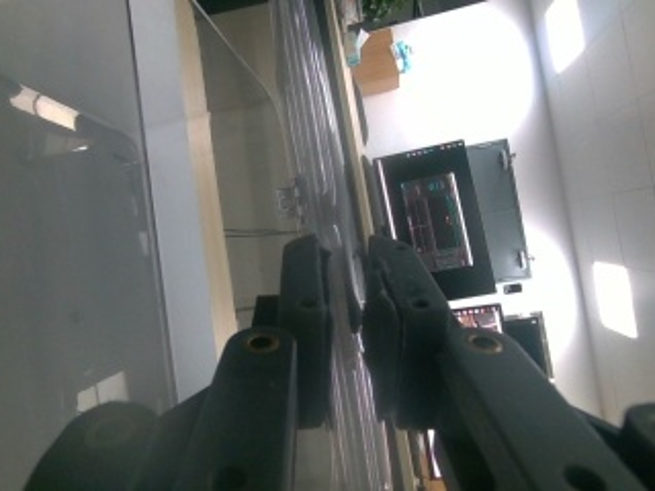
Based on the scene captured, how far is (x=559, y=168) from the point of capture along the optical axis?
12.807ft

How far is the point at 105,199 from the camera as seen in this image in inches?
9.74

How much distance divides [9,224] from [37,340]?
51 mm

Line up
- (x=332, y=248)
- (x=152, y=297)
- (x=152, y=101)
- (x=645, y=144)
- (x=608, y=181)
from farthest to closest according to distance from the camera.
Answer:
(x=608, y=181) > (x=645, y=144) > (x=152, y=101) > (x=152, y=297) > (x=332, y=248)

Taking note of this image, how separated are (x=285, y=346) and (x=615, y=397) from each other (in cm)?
445.4

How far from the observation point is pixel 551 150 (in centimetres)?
391.2

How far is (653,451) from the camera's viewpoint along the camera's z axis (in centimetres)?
5.2

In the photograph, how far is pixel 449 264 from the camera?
5.648ft

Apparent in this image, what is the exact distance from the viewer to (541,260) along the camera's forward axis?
3923 mm

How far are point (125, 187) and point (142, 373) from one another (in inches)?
4.45

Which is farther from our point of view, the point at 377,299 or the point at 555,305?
the point at 555,305

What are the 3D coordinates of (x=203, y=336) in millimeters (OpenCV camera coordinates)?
(-94, 69, 332)

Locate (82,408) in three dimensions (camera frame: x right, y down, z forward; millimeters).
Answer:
(-116, 77, 204)

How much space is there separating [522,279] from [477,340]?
4151 millimetres

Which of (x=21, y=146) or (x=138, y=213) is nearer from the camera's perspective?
(x=21, y=146)

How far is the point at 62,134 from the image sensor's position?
8.71 inches

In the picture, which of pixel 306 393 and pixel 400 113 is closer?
pixel 306 393

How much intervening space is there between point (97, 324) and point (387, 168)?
64.86 inches

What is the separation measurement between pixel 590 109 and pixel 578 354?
6.636 ft

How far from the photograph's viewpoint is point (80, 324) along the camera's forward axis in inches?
8.34

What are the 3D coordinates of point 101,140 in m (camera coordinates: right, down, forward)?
(-0.133, -0.062, 0.253)

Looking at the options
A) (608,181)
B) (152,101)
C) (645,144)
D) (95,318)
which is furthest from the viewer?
(608,181)

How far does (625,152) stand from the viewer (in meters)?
3.109
